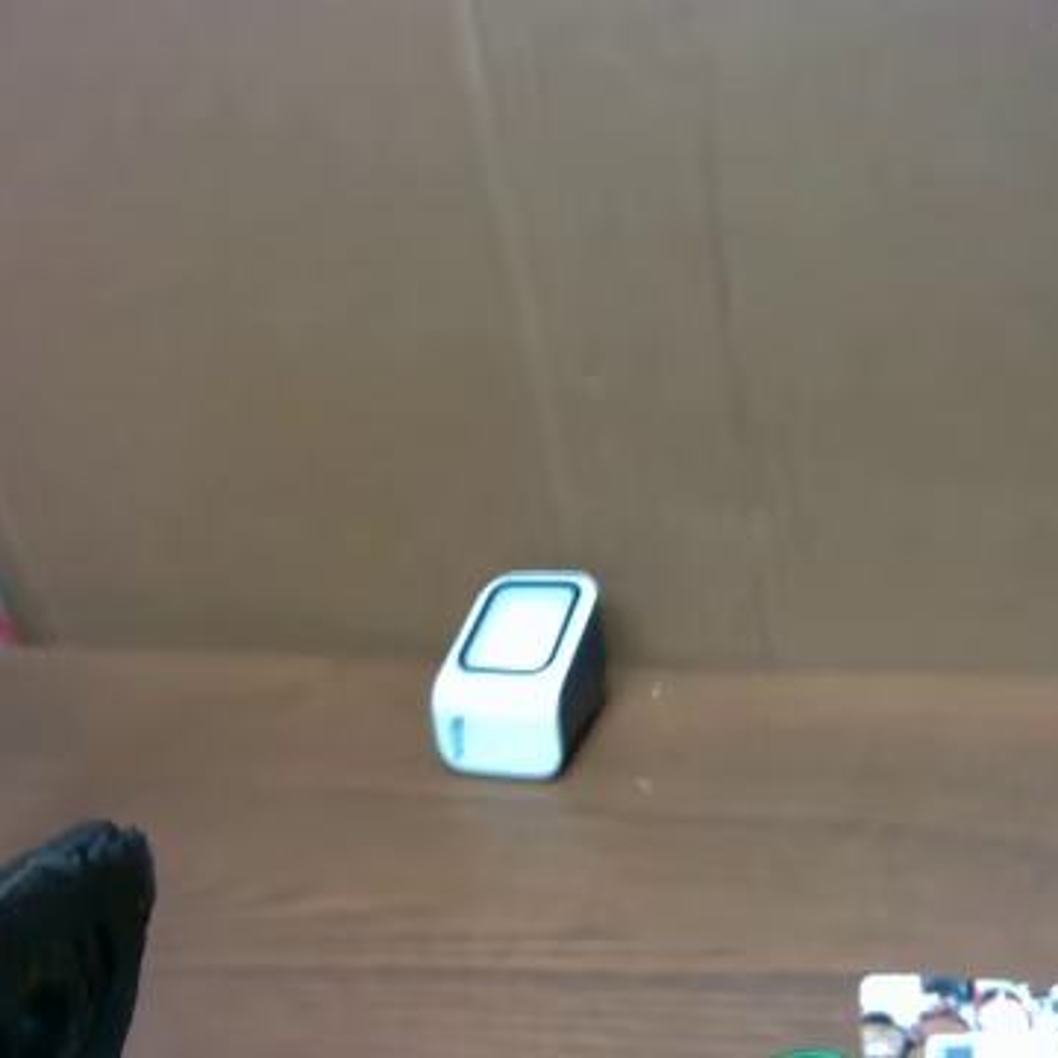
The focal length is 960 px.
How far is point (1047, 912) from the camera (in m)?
0.45
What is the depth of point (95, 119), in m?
0.70
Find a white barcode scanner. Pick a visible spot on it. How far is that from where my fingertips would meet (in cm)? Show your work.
Where the fingertips would meet: at (641, 875), depth ≈ 9.5 cm
White barcode scanner: at (518, 692), depth ≈ 60.2 cm
Forward = object depth - fingertip depth = 60.2 - 9.5 = 50.7 cm
Right of the fingertips ≈ -7.9 cm
Down from the fingertips ≈ 7.1 cm
Distance = √(forward² + right² + down²) = √(50.7² + (-7.9)² + 7.1²) = 51.8 cm
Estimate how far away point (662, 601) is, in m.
0.71
